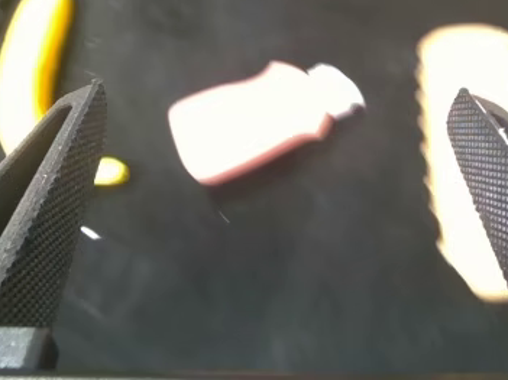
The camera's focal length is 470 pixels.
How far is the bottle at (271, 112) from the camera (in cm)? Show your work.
Actual size ~ 11.3 cm
Endpoints: (178, 150), (349, 81)
Size in the image = sqrt((349 - 178)**2 + (150 - 81)**2) = 184 px
Distance = focal length * actual size / size in the image = 470 * 11.3 / 184 = 28.9 cm
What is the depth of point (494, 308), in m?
0.245
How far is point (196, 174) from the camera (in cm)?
29.0
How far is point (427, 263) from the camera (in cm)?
26.0
